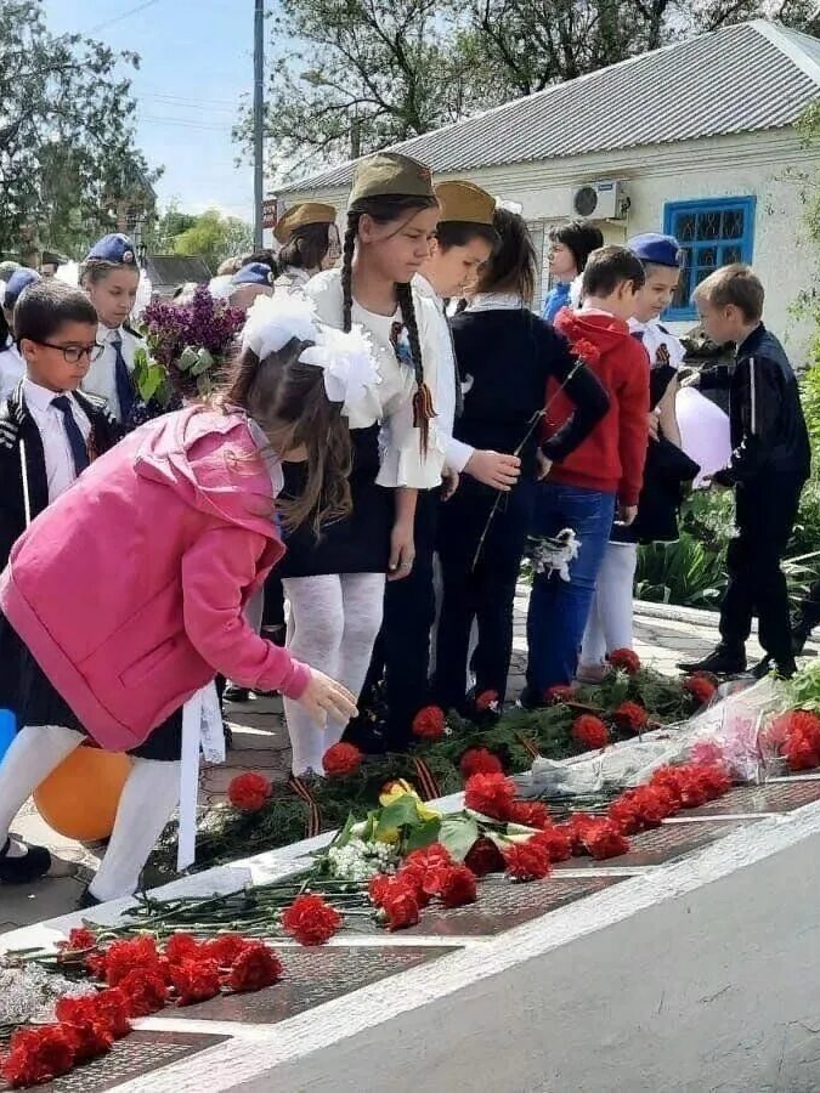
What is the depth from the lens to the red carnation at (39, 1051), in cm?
189.1
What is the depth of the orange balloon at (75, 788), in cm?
343.4
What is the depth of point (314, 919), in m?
2.398
